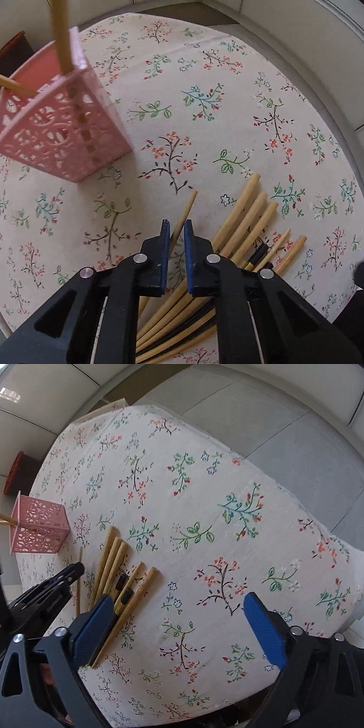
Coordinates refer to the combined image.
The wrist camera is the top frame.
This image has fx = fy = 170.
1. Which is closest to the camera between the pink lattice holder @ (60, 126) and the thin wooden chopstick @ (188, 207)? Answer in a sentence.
Of the pink lattice holder @ (60, 126) and the thin wooden chopstick @ (188, 207), the lower depth value goes to the pink lattice holder.
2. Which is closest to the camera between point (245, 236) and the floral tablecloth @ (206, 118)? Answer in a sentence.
Of point (245, 236) and the floral tablecloth @ (206, 118), the lower depth value goes to point (245, 236).
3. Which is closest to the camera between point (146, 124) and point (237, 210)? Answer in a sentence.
Of point (146, 124) and point (237, 210), the lower depth value goes to point (237, 210).
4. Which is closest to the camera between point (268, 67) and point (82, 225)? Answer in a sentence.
Of point (268, 67) and point (82, 225), the lower depth value goes to point (82, 225).
